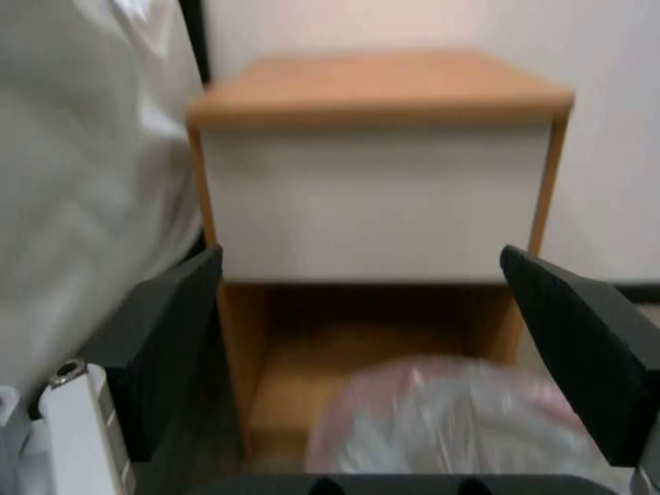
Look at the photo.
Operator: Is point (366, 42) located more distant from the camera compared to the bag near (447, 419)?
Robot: yes
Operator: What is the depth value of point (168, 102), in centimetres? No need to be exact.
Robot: around 43 centimetres
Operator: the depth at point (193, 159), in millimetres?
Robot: around 369 millimetres
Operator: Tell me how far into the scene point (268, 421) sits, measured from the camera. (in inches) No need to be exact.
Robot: around 21 inches
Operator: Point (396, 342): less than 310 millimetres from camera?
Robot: no
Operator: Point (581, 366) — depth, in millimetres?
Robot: around 87 millimetres
